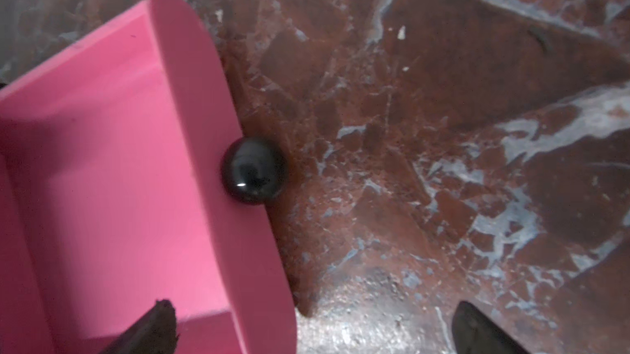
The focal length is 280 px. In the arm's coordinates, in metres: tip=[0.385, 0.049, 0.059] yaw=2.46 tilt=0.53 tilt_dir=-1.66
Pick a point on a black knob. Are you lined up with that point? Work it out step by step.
Black knob: at (252, 164)
Where the gripper would land: (344, 256)
Gap right in the picture ≈ -0.034 m
Gap up in the picture ≈ 0.046 m
Picture right, in the arm's axes = (cos(yaw), sin(yaw)) = (cos(2.46), sin(2.46)) = (-0.777, 0.630)
Picture up, in the arm's axes = (-sin(yaw), cos(yaw)) = (-0.630, -0.777)
Move = gap right × picture right + gap up × picture up = -0.034 × (-0.777, 0.630) + 0.046 × (-0.630, -0.777) = (-0.003, -0.057) m
Goal = tip + move = (0.385, 0.049) + (-0.003, -0.057) = (0.382, -0.008) m
Length of the move = √((-0.003)² + (-0.057)²) = 0.057 m
Lined up (within 0.02 m)? 0.057 ≥ 0.02, so no
